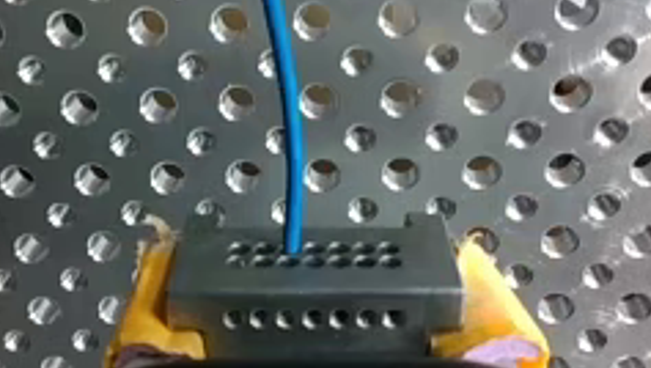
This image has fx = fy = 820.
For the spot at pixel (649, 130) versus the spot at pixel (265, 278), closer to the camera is the spot at pixel (265, 278).
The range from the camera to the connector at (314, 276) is 0.113 metres.
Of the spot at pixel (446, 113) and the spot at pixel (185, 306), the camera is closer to the spot at pixel (185, 306).
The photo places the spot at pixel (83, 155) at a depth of 0.212 metres.
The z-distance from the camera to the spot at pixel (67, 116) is 0.208 metres.
